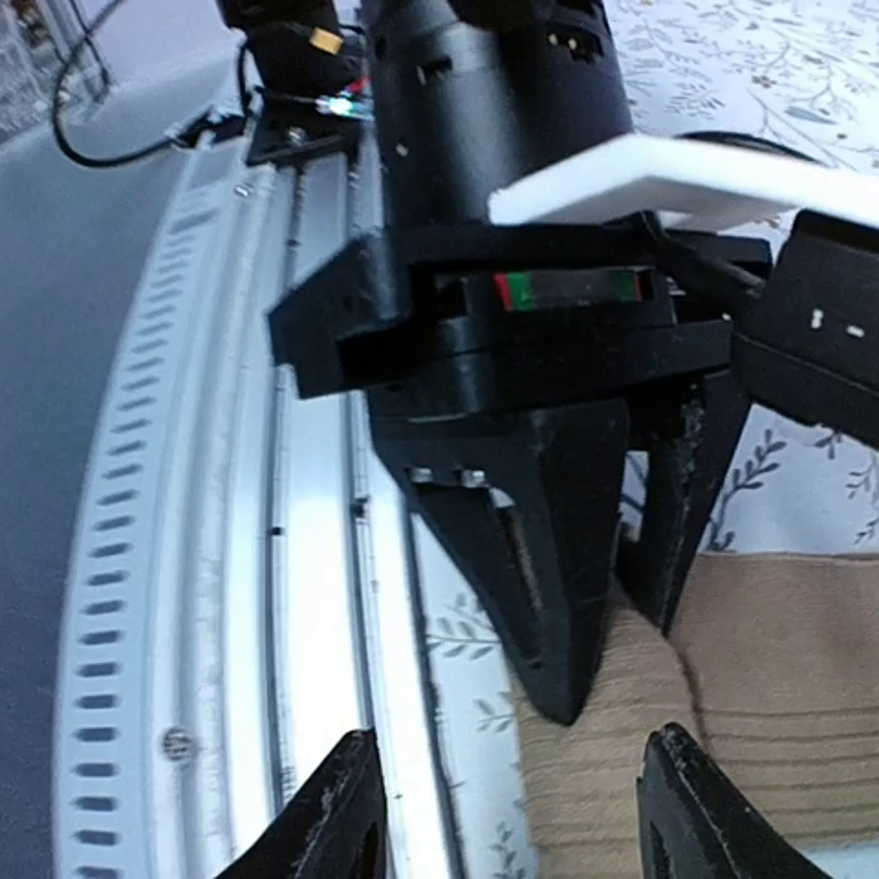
Prompt: Would the gripper still be short of the fabric near x=845, y=687 after advancing 1.7 centimetres in the direction it points? Reply YES or NO.
Response: YES

Prompt: Which way, and how far, should the hand shift sideways to be centered on the fabric near x=845, y=687? Tell me briefly.
Response: 8.9 centimetres right, more or less.

